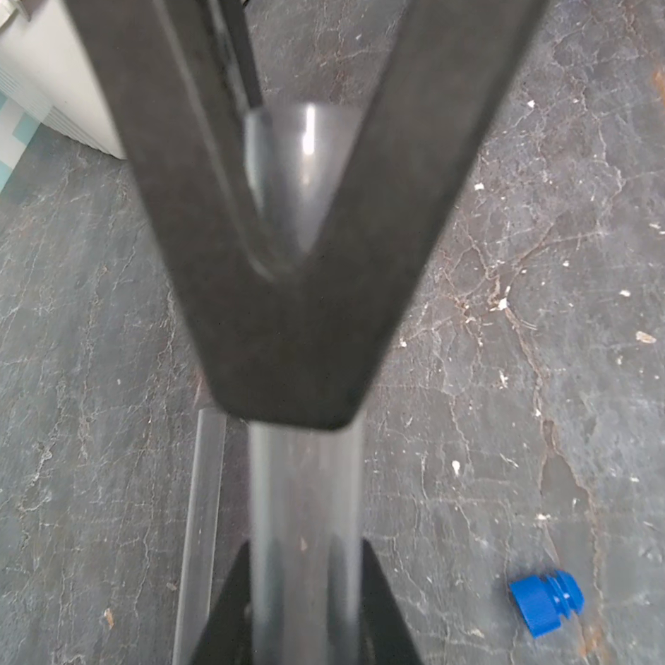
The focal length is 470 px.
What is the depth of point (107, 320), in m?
0.331
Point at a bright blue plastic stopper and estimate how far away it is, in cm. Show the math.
Location: (547, 598)
Edge pixels: (521, 612), (577, 585)
Span in pixels = √((577 − 521)² + (612 − 585)²) = 62 px
True span ≈ 2.0 cm
Depth = focal length × true span / span in pixels = 470 × 2.0 / 62 = 15.2 cm
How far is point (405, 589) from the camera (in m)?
0.188
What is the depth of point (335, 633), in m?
0.067
